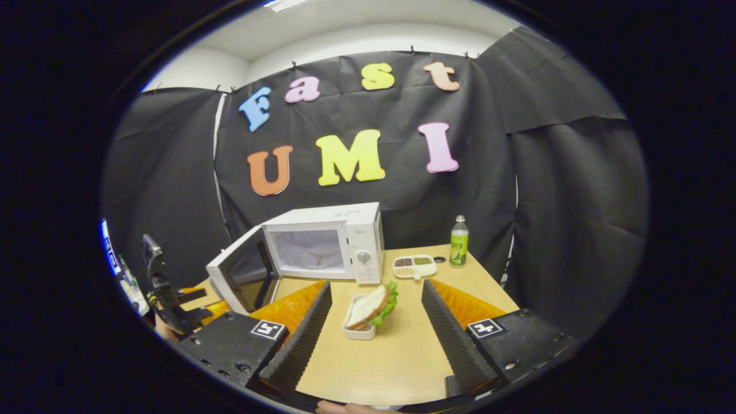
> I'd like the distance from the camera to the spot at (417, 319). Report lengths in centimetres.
37.7 cm
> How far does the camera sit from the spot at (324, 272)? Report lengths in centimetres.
61.5 cm
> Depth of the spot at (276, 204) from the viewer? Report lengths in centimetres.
92.8 cm
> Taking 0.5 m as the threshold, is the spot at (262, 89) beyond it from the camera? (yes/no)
yes
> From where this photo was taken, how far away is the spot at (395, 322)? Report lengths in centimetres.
37.7 cm
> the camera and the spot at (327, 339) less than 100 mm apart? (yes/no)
no
